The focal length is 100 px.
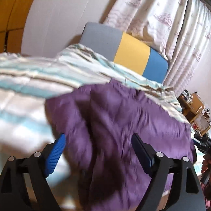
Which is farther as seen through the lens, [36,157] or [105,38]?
[105,38]

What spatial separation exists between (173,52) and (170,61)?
13.8 cm

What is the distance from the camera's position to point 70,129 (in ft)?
0.46

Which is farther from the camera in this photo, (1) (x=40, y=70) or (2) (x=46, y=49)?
(2) (x=46, y=49)

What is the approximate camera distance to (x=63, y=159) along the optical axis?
0.415 feet

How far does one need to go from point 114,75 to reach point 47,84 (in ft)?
1.40

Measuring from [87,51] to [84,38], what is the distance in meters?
0.17

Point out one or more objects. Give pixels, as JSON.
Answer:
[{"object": "purple jacket", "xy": [123, 123]}]

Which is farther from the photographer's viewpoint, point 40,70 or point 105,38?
point 105,38

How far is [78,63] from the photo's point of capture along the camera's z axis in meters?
0.53

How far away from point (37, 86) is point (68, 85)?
3.88 inches

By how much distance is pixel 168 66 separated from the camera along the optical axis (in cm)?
114.4

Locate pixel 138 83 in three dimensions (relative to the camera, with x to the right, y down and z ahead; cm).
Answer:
(36.3, -24.0, 103.2)

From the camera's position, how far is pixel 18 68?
26.0 cm

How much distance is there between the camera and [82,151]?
12.7 centimetres

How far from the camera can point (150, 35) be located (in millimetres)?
886

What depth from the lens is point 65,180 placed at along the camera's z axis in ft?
0.35

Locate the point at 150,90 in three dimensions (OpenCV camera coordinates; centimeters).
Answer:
(50.1, -17.2, 102.1)
